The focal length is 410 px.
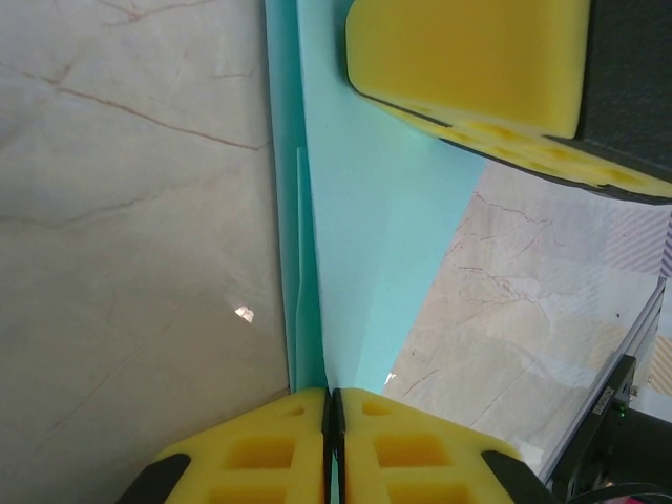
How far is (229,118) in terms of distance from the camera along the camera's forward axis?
0.223 feet

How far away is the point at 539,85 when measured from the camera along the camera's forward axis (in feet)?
0.181

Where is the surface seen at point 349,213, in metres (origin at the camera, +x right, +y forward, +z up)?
(0.004, 0.091, 0.009)

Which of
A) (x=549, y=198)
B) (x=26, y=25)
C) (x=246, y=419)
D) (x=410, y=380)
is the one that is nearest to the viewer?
(x=26, y=25)

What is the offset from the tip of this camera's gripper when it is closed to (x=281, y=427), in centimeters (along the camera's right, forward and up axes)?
(-0.9, -2.1, 0.5)

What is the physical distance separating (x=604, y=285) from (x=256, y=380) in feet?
0.967

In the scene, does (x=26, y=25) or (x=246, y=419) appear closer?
(x=26, y=25)

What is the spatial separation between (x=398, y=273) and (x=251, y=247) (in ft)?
0.153

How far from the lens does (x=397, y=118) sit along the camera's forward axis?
9.6cm

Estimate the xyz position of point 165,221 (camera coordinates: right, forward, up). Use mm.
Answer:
(-25, 63, 5)

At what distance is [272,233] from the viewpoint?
7.8 cm

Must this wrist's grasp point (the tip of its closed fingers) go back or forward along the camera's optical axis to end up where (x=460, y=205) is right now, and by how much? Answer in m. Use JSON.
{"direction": "forward", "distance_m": 0.032}

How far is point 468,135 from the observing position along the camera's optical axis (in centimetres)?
8.7

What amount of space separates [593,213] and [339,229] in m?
0.212

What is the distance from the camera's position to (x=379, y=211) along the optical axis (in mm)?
98

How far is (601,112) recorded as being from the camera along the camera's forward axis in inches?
2.14

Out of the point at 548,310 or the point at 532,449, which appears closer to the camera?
the point at 548,310

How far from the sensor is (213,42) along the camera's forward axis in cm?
6.4

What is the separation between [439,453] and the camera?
0.220 ft

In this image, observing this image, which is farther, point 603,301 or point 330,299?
point 603,301

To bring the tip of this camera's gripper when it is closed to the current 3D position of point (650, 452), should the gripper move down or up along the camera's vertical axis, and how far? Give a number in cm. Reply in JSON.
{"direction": "down", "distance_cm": 11.3}

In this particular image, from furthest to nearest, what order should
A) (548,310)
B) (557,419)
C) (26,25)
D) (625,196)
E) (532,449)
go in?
(557,419), (532,449), (548,310), (625,196), (26,25)

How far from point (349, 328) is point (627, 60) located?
0.071m

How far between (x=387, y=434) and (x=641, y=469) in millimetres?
350

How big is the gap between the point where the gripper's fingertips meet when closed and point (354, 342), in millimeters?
16

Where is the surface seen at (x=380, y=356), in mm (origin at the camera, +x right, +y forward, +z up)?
(13, 110, -27)
